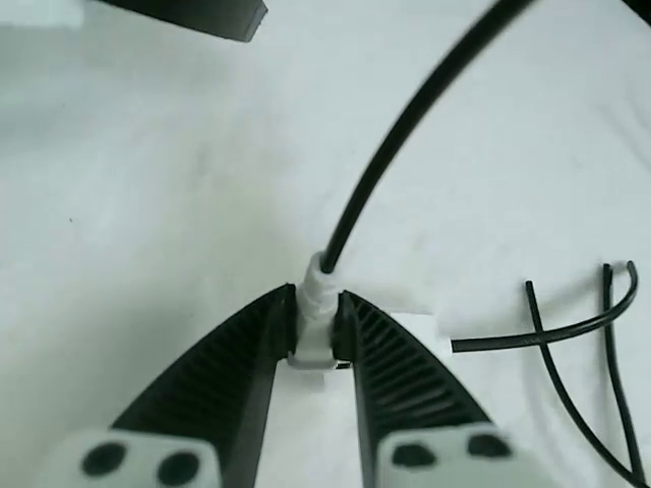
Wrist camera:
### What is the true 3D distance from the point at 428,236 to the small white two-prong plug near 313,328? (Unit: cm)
10.5 centimetres

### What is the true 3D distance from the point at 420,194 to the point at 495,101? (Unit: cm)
9.1 centimetres

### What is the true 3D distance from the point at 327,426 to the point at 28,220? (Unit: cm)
14.1 centimetres

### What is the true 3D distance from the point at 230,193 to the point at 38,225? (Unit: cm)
7.6 centimetres

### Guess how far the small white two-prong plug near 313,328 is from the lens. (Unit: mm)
128 millimetres

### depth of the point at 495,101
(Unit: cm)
27.1 centimetres

